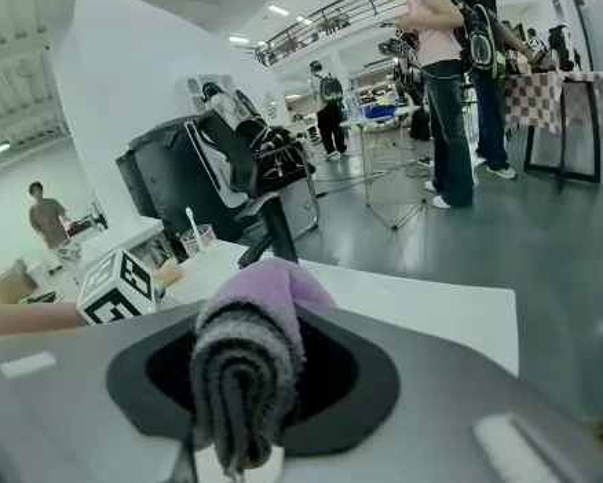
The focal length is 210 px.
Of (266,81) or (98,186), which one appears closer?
(98,186)

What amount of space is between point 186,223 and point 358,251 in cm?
117.1

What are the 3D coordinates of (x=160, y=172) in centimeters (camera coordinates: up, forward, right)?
(44.3, 115.1, -95.2)

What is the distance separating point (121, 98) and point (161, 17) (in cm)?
160.6

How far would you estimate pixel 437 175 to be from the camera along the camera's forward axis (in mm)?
1401

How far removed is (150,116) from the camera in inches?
70.36

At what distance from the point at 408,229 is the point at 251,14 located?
8.016m

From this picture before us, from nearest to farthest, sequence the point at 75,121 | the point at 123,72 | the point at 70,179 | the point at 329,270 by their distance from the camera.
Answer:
the point at 329,270 → the point at 75,121 → the point at 123,72 → the point at 70,179

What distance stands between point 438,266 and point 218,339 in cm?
112.6

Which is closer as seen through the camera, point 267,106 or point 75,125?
point 75,125

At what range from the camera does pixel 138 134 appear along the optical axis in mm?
1719

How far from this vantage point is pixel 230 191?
153.7 cm

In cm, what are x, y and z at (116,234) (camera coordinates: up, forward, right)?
(-1.0, 96.5, -110.4)

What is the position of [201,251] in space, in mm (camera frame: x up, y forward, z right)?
(-33, 523, -265)

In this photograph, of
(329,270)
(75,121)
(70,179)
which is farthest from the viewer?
(70,179)

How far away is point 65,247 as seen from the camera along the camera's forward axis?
1.109 meters

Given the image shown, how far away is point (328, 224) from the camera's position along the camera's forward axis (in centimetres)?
156.5

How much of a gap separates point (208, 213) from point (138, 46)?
100.30 inches

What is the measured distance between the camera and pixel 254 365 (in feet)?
0.270

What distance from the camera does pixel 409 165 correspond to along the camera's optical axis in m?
2.108

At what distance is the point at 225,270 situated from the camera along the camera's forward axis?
0.495 m

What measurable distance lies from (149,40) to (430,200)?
3.671 meters
